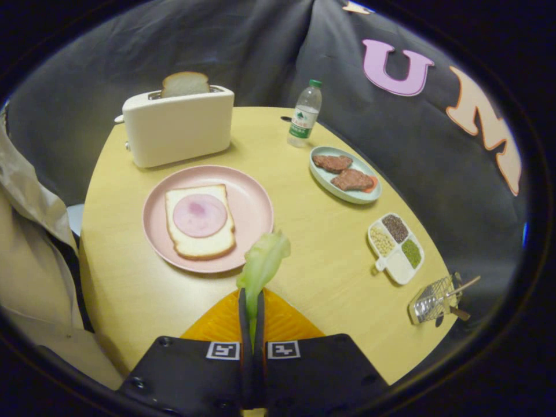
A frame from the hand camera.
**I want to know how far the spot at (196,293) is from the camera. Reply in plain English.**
The spot at (196,293) sits 211 millimeters from the camera.

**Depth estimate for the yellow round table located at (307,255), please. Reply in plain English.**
The yellow round table located at (307,255) appears at a camera distance of 304 millimeters.

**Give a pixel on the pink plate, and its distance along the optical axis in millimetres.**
(249,200), 324 millimeters

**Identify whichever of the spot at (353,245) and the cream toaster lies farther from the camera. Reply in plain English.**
Ranking the spot at (353,245) and the cream toaster by depth, the farther comes out as the spot at (353,245).

